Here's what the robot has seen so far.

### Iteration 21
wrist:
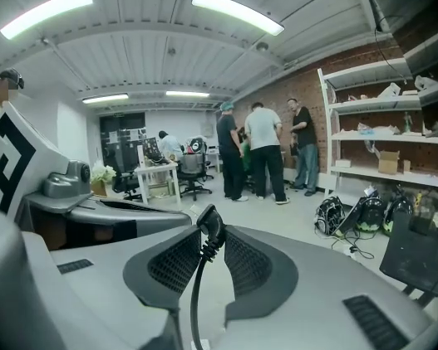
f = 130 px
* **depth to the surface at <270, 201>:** 2.1 metres.

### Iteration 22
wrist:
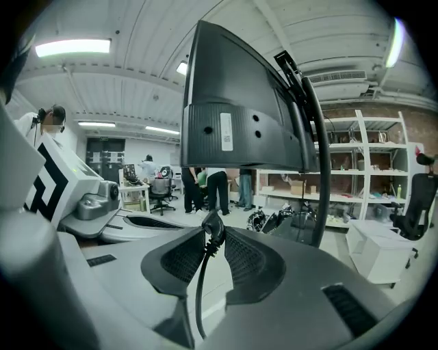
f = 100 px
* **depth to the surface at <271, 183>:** 2.5 metres.
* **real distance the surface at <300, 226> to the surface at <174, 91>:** 2.8 metres.
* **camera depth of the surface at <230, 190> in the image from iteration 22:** 3.5 metres.

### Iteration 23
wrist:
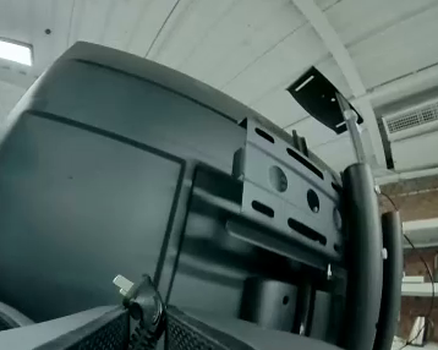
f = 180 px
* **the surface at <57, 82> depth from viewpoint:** 0.2 metres.

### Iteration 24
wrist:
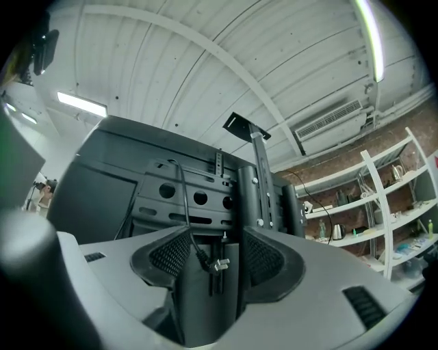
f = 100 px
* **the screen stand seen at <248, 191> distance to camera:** 0.2 metres.
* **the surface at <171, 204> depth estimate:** 0.2 metres.
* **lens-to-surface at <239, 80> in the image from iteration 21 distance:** 3.2 metres.
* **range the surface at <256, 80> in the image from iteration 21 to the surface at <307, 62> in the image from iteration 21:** 1.6 metres.
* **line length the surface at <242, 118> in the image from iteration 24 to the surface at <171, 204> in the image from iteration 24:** 0.5 metres.
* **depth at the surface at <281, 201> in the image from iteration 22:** 2.3 metres.
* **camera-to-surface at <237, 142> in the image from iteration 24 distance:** 2.0 metres.
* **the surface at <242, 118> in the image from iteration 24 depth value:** 0.5 metres.
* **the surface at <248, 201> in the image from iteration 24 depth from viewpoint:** 0.2 metres.
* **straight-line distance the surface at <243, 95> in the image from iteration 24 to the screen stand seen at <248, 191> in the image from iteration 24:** 1.5 metres.
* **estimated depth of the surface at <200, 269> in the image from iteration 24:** 0.2 metres.
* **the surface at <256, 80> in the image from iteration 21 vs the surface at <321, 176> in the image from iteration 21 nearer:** The surface at <321, 176> in the image from iteration 21.
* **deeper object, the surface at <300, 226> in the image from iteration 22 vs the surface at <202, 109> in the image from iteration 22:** The surface at <300, 226> in the image from iteration 22.
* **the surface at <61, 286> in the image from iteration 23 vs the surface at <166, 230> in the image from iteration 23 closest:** The surface at <61, 286> in the image from iteration 23.
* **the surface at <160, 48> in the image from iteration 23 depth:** 1.4 metres.
